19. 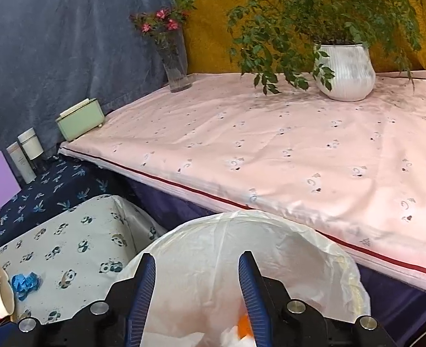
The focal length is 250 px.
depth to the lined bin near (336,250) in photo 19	21 centimeters.
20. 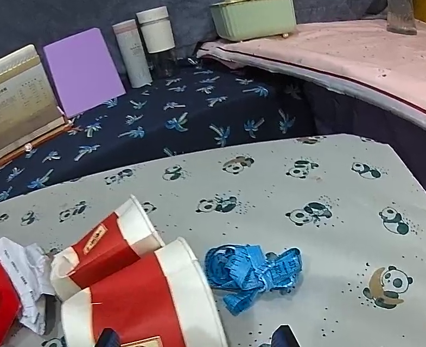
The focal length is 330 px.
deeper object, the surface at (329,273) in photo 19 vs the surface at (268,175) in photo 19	The surface at (268,175) in photo 19.
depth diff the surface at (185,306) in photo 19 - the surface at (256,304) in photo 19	24 centimeters.
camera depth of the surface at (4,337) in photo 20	21 centimeters.
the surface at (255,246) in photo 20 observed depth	21 centimeters.
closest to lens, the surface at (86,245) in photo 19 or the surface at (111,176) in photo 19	The surface at (86,245) in photo 19.
